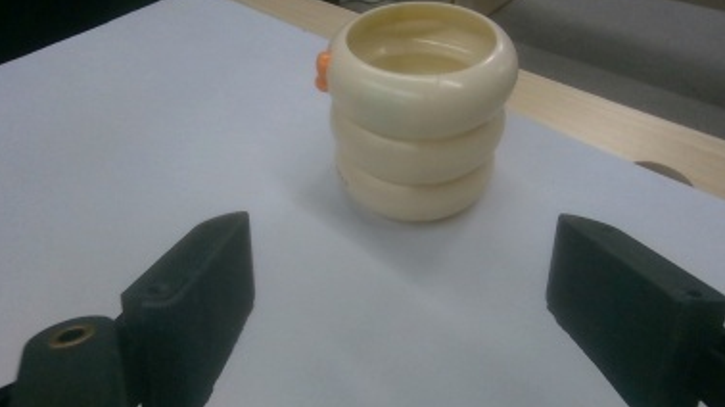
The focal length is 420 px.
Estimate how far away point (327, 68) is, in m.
0.218
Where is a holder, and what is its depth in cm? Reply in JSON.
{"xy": [422, 108], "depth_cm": 19.8}
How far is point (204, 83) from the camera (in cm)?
38.1
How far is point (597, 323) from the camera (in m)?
0.084
